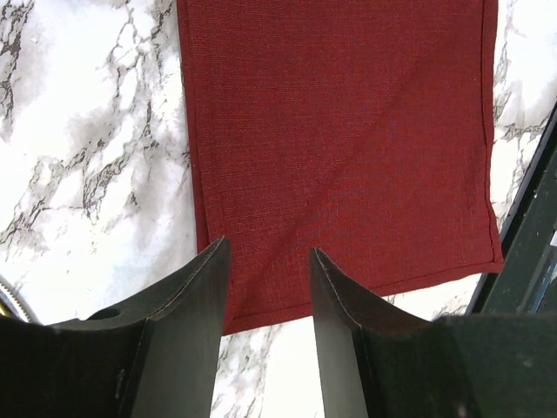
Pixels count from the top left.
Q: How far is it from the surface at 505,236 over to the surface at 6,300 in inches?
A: 15.1in.
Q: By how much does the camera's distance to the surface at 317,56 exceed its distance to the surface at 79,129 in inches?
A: 1.5in.
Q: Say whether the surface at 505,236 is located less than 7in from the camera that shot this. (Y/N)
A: N.
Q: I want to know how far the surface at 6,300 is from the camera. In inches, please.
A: 7.2in.
